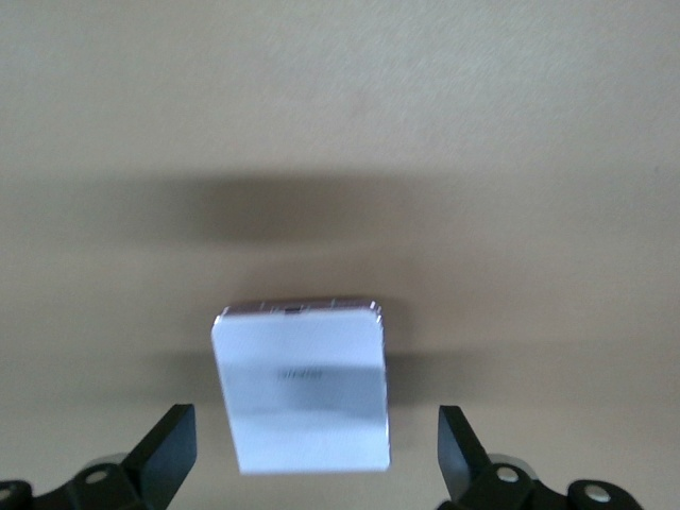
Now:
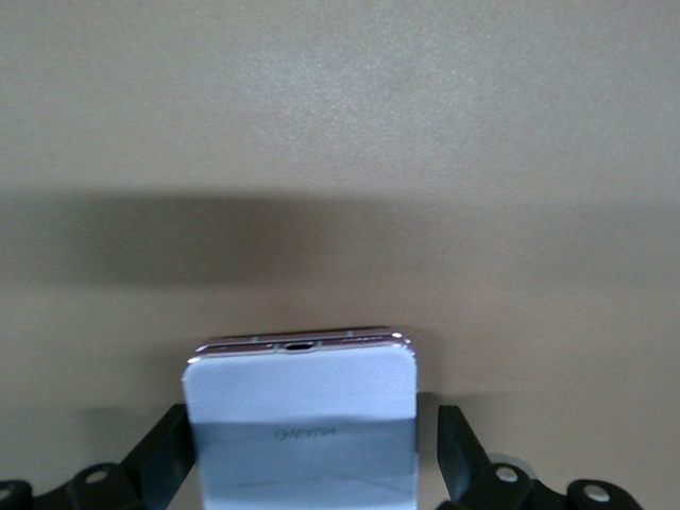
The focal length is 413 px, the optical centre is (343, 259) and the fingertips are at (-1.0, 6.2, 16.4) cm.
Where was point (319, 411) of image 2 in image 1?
[309, 358]
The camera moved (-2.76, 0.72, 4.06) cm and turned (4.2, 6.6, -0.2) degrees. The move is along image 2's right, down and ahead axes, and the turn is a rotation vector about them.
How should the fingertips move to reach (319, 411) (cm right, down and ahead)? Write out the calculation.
Same point in image 1: (309, 358)
Lens distortion: small
Corrected for the turn = (309, 358) rotated by (-4.2, -6.6, 0.2) degrees = (259, 392)
Shift in x = 259 − 319 = -60 px
Pixels from centre = 259 − 343 = -84 px
Depth = (focal length × move right − pixels from centre × move ahead) ÷ shift = (413 × (-2.76) − (-84) × 4.06) ÷ (-60) = (-1139.88 − (-341.04)) ÷ (-60) = -798.84 ÷ (-60) = 13.3 cm
Right of the camera = (x − centre x) × depth ÷ focal length = (319 − 343) × 13.3 ÷ 413 = -0.8 cm
Down from the camera = (y − centre y) × depth ÷ focal length = (411 − 259) × 13.3 ÷ 413 = 4.9 cm
From the fingertips = (right, down, depth) − fingertips = (-0.8, 4.9, 13.3) − (-1.0, 6.2, 16.4) = (0.2, -1.3, -3.1) cm
Between the fingers? maybe
